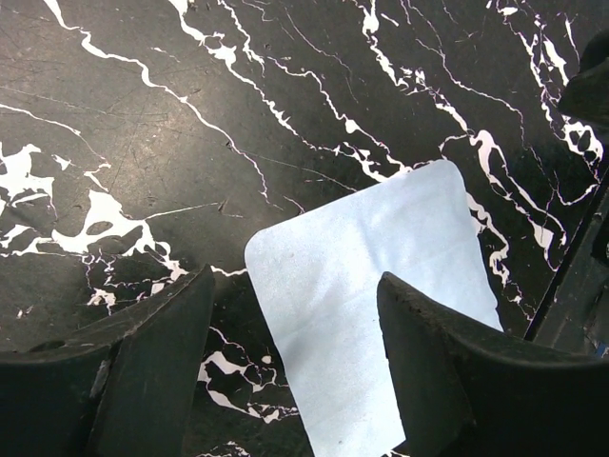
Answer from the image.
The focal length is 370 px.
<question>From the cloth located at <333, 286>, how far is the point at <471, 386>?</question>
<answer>~124 millimeters</answer>
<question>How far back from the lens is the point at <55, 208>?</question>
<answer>~145 millimeters</answer>
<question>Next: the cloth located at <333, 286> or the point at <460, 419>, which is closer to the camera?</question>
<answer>the point at <460, 419></answer>
